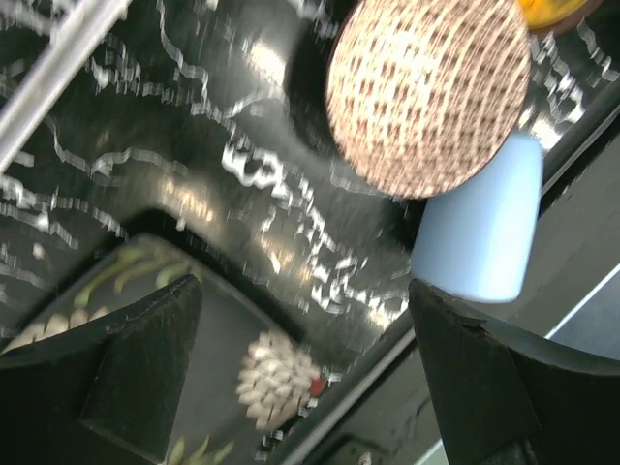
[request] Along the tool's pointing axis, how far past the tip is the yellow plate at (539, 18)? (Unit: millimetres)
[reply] The yellow plate at (539, 18) is 189 mm ahead.
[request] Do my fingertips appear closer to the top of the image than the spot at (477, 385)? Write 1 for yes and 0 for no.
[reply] 1.
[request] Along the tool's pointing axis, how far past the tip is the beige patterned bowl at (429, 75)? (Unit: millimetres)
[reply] The beige patterned bowl at (429, 75) is 155 mm ahead.
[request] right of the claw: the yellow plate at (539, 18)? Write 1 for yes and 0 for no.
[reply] 1
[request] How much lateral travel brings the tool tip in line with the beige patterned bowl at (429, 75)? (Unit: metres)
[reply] About 0.077 m to the right, I think.
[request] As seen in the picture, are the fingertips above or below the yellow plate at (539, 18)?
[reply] In the picture, the fingertips are below the yellow plate at (539, 18).
